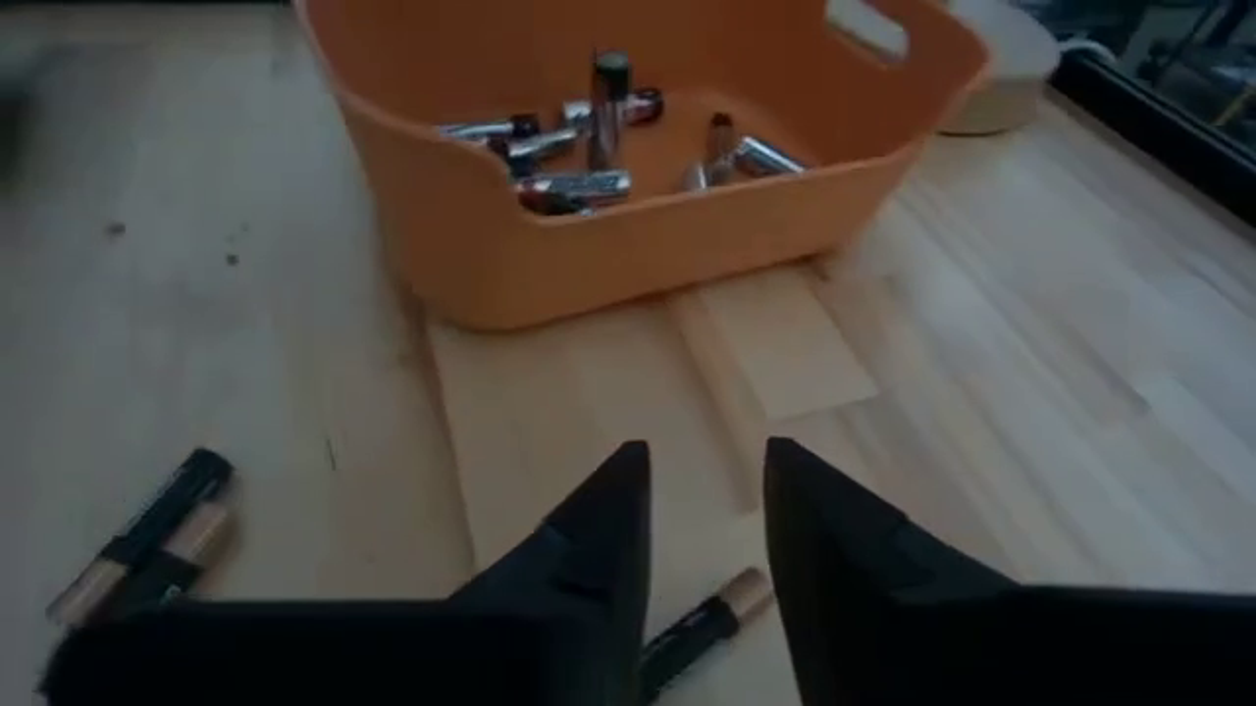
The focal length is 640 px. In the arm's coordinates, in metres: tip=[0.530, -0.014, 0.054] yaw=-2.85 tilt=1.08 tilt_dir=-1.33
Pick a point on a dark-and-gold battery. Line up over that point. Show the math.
Dark-and-gold battery: at (701, 622)
Going straight down, the gripper lands at: (650, 601)
Gap right in the picture: about 0.010 m
Gap up in the picture: about -0.007 m
Picture right, in the arm's axes = (cos(yaw), sin(yaw)) = (cos(-2.85), sin(-2.85)) = (-0.958, -0.287)
Picture up, in the arm's axes = (-sin(yaw), cos(yaw)) = (0.287, -0.958)
Move = gap right * picture right + gap up * picture up = 0.010 * (-0.958, -0.287) + (-0.007) * (0.287, -0.958) = (-0.012, 0.004) m
New position = tip + move = (0.530, -0.014) + (-0.012, 0.004) = (0.518, -0.010) m
Length of the move = sqrt((-0.012)^2 + 0.004^2) = 0.013 m
Lined up to begin with (within 0.02 m)? 0.013 < 0.02, so yes
